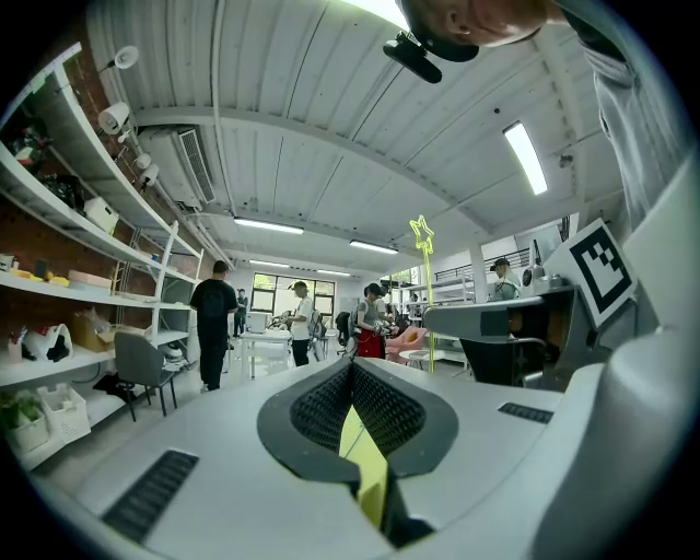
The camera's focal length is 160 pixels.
<question>From the camera's point of view, is the spot at (499, 249) or the spot at (327, 187) farther away? Tell me briefly.</question>
<answer>the spot at (499, 249)</answer>
<question>Find the distance between the spot at (371, 160) and the camera. Tell me briefly.</question>
<answer>Estimated at 5.4 ft.</answer>
<question>What's the camera depth reading for the spot at (405, 201)? Tell me briefly.</question>
<answer>Close to 8.7 ft.</answer>
<question>How far from the spot at (219, 194) is the spot at (371, 160)? Tell me briefly.</question>
<answer>About 8.7 ft, straight-line.</answer>
<question>Taking depth into account, what's the distance between the spot at (299, 358) and the spot at (333, 313)? Answer in a sentence.</question>
<answer>They're about 10.4 ft apart.</answer>
<question>What's the camera depth reading for the spot at (299, 358)? Tell me briefly.</question>
<answer>7.3 ft, roughly.</answer>
<question>Compute the depth of the spot at (219, 194) in camera coordinates. Answer in a sentence.</question>
<answer>It's about 7.6 ft away.</answer>
